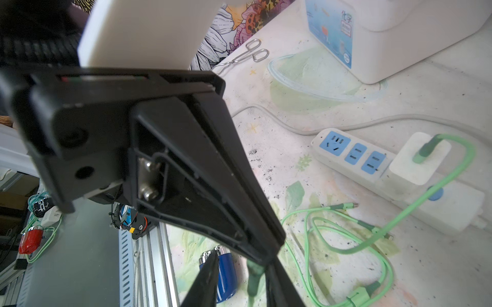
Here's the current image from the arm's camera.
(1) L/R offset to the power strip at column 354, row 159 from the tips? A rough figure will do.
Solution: Right by 16 centimetres
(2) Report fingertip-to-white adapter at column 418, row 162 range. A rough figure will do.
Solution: About 20 centimetres
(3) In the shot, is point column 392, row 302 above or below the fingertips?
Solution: Below
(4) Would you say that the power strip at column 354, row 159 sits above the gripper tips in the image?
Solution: Yes
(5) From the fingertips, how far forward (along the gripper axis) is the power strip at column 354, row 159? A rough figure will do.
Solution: About 17 centimetres
